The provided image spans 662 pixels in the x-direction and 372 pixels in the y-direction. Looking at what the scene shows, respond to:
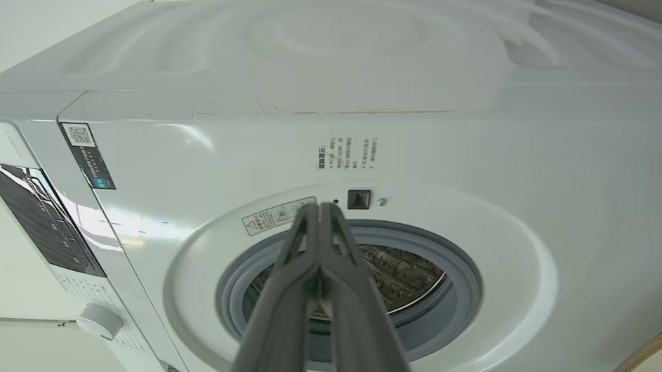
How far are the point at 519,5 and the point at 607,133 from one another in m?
0.470

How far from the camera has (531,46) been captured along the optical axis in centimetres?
41.7

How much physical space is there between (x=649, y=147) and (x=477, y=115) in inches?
6.23

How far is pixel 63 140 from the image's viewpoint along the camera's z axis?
272mm

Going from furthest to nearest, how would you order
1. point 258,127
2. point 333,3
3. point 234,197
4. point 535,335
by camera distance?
point 333,3 → point 535,335 → point 234,197 → point 258,127

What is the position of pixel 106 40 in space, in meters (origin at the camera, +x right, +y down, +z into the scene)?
(-0.287, -0.187, 0.429)

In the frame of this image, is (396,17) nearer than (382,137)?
No

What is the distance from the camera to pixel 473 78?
325mm

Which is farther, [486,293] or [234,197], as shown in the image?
[486,293]

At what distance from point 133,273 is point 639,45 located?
0.671 meters

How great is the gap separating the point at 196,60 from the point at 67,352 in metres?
1.443

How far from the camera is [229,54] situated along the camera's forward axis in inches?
15.02

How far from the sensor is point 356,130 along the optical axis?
0.898 feet

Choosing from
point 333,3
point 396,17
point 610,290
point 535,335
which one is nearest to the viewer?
point 610,290

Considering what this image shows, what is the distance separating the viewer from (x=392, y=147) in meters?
0.283

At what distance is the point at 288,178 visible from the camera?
0.299 m

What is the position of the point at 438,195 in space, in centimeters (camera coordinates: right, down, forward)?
(10.3, 0.9, 34.0)

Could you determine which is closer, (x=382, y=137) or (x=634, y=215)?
(x=382, y=137)

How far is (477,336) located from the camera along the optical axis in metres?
0.513

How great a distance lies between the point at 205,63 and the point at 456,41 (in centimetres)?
29.3

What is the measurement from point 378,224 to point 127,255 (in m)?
0.271

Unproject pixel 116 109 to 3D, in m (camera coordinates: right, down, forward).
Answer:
(-0.173, -0.062, 0.272)

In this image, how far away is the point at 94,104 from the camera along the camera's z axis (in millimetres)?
281
